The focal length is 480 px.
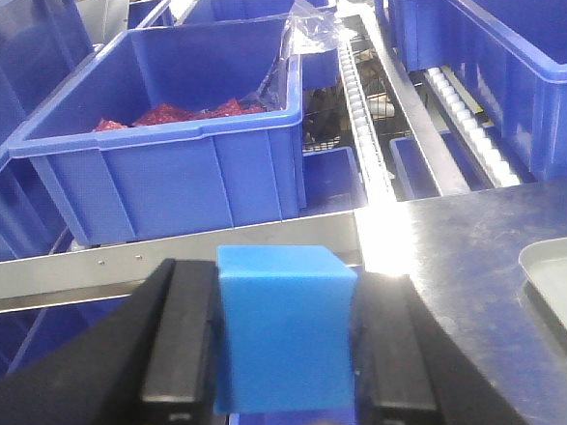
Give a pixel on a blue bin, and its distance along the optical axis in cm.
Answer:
(171, 170), 57.8 cm

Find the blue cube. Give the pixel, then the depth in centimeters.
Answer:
[285,334], 11.8 centimeters

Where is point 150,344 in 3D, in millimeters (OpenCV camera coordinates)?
(-25, 25, 91)

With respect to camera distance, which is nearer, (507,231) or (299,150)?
(507,231)

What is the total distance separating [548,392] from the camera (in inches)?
13.42

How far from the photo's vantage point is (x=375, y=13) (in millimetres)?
1272

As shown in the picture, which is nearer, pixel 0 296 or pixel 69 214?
pixel 69 214

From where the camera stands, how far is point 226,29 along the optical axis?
89.9 centimetres

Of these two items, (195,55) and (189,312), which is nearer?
(189,312)

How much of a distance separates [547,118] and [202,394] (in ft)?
1.97

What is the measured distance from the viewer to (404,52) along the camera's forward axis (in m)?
0.98

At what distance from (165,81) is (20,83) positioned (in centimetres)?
29.7

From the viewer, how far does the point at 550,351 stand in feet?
1.21

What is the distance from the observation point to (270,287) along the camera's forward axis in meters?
0.11

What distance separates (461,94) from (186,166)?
556 mm

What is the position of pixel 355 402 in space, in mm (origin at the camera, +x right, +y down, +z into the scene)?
(14, 38, 98)

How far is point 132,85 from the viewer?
0.89m

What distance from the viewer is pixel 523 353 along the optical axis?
373 millimetres

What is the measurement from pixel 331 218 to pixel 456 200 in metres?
0.15
